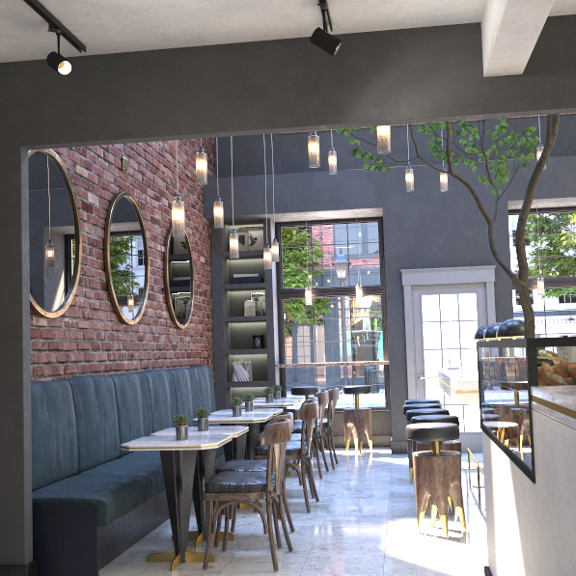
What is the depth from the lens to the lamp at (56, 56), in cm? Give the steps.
Edges: (50, 27), (65, 75)
Actual size across the line of sight ≈ 26.0 cm
Size in the image = √((65 − 50)² + (75 − 27)²) = 50 px
Focal length ≈ 860 px
Distance = focal length × actual size ÷ size in the image = 860 × 26.0 ÷ 50 = 447.2 cm
